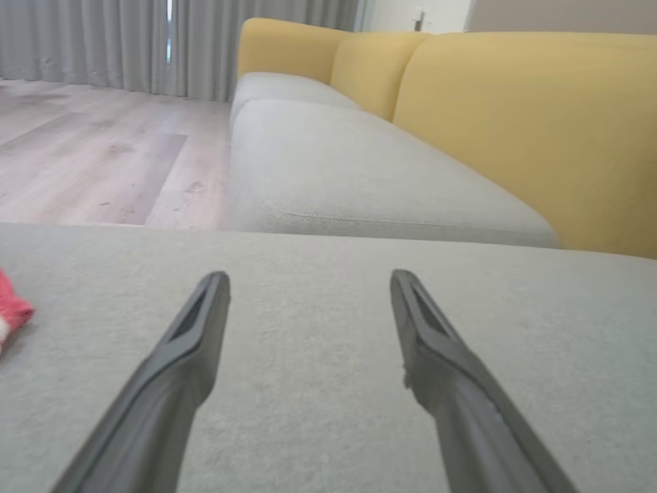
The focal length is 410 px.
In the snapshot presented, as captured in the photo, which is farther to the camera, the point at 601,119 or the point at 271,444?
the point at 601,119

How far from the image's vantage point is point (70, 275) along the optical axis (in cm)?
28.9

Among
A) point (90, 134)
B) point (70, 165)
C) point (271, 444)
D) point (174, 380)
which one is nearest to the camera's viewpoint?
point (174, 380)

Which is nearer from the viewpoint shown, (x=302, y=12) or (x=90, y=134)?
(x=90, y=134)

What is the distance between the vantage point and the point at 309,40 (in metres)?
2.591

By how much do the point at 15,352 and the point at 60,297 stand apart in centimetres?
5.4

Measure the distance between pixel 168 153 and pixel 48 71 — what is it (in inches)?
84.98

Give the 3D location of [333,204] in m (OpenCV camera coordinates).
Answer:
(0.007, -0.064, 0.622)

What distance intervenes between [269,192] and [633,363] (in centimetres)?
50.1

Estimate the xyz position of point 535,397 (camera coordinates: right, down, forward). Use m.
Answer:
(0.126, 0.093, 0.250)

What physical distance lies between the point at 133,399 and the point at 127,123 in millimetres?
2582

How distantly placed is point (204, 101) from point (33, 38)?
1.373 meters

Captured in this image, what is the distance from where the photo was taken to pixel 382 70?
69.97 inches

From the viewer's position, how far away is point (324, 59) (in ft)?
8.667

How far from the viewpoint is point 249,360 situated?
238 mm

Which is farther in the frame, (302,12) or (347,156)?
(302,12)

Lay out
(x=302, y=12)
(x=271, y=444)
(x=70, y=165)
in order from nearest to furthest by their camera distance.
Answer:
(x=271, y=444), (x=70, y=165), (x=302, y=12)

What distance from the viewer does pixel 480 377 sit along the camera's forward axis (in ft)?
0.240

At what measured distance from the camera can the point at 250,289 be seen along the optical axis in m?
0.307

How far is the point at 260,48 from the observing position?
259.9 cm

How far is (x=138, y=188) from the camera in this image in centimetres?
144.9

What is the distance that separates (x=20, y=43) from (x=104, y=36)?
2.086 ft

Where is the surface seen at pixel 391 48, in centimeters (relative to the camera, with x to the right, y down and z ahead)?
(26.8, -83.9, 172.9)
